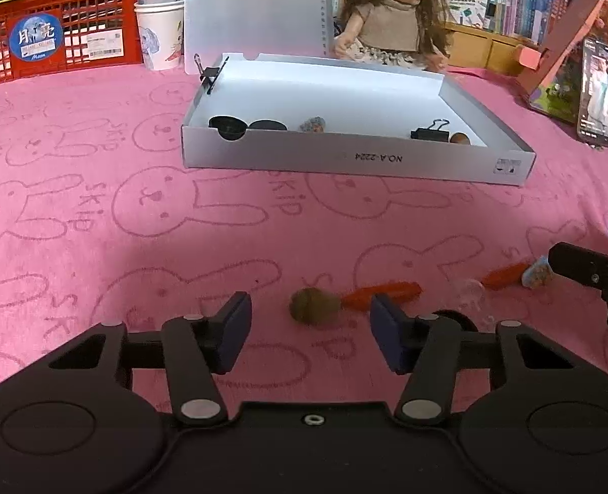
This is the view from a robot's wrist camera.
What is the depth value of point [9, 292] in m?
Around 0.166 metres
I need to know: is point [385, 398] nearer the camera than point [529, 256] is? (yes/no)
Yes
Say how far point [385, 398] is from point [391, 248]. Report lengths in m.
Around 0.101 metres
Who's closer to the camera, point [466, 433] or point [391, 248]?
Point [466, 433]
How far does point [420, 19] lie from the point of view of this shot in m?
Around 0.484 metres
Point [401, 85] is less than 0.2 metres from camera, true? (yes/no)
No
